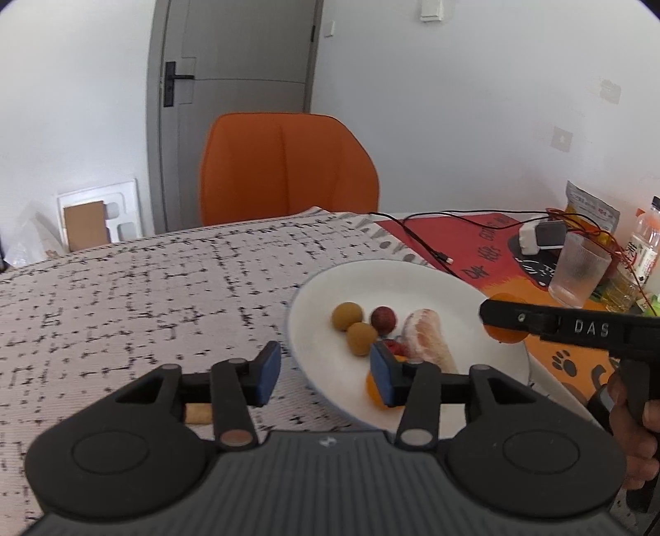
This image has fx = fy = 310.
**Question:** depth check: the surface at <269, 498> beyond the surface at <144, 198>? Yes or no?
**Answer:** No.

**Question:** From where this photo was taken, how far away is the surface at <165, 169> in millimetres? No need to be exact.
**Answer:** Around 1324mm.

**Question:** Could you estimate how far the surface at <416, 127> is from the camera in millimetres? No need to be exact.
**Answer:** Around 956mm.

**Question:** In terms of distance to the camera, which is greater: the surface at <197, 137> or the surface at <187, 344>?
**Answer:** The surface at <197, 137>.

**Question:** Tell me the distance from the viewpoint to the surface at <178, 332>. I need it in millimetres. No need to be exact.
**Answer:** Around 243mm.

